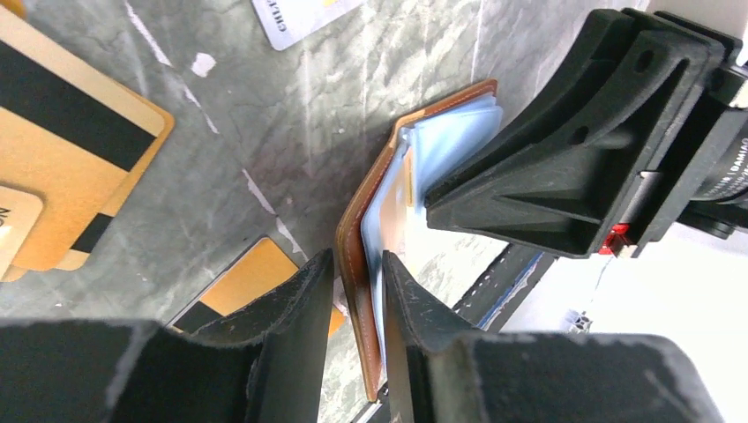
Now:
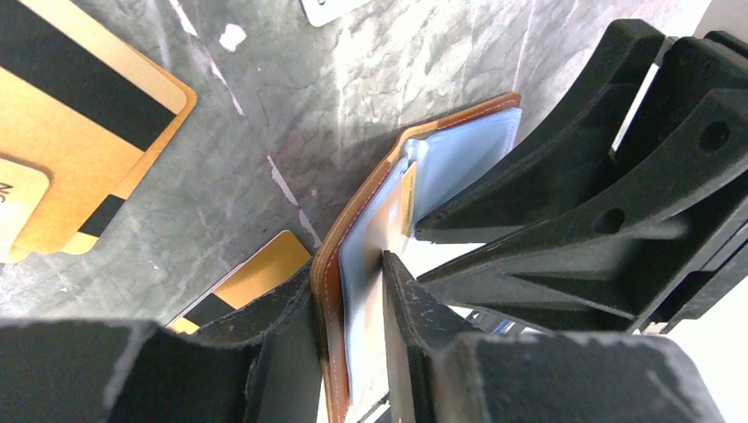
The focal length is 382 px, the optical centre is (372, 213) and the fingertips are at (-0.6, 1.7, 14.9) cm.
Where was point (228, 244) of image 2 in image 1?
[211, 254]
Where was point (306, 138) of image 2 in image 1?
[278, 151]
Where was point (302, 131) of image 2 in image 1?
[274, 145]
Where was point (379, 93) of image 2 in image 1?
[343, 106]
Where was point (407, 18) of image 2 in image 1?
[363, 36]
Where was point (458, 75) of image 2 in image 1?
[415, 84]
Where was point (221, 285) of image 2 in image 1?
[207, 293]
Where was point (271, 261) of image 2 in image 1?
[253, 268]
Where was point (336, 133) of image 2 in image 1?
[305, 145]
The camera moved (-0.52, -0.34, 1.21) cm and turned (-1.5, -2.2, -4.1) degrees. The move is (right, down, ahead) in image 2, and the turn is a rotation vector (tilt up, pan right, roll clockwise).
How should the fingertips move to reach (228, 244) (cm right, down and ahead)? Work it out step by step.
Match in image 1: (211, 254)
Lens distortion: small
Without the rotation = (211, 254) rotated by (1.5, 2.2, 4.1) degrees = (226, 232)
Parallax in y = 232 - 244 = -12 px
Pixels from centre = 232 - 213 = 19 px
Depth = (focal length * move down - pixels from centre * move ahead) / parallax = (382 * (-0.34) - 19 * 1.21) / (-12) = (-129.88 - 22.99) / (-12) = -152.87 / (-12) = 12.7 cm
Right of the camera = (x - centre x) * depth / focal length = (228 - 372) * 12.7 / 382 = -4.8 cm
Down from the camera = (y - centre y) * depth / focal length = (244 - 213) * 12.7 / 382 = 1.0 cm
From the fingertips = (right, down, depth) - fingertips = (-4.8, 1.0, 12.7) - (-0.6, 1.7, 14.9) = (-4.2, -0.7, -2.2) cm
Between the fingers? no
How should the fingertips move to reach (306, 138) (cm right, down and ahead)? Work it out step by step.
Match in image 1: (278, 151)
Lens distortion: small
Without the rotation = (278, 151) rotated by (1.5, 2.2, 4.1) degrees = (298, 135)
Parallax in x = 298 - 306 = -8 px, too small to triangulate
Depth ~ 13.2 cm
Right of the camera = (x - centre x) * depth / focal length = (306 - 372) * 13.2 / 382 = -2.3 cm
Down from the camera = (y - centre y) * depth / focal length = (138 - 213) * 13.2 / 382 = -2.6 cm
From the fingertips = (right, down, depth) - fingertips = (-2.3, -2.6, 13.2) - (-0.6, 1.7, 14.9) = (-1.7, -4.3, -1.7) cm
Between the fingers? no
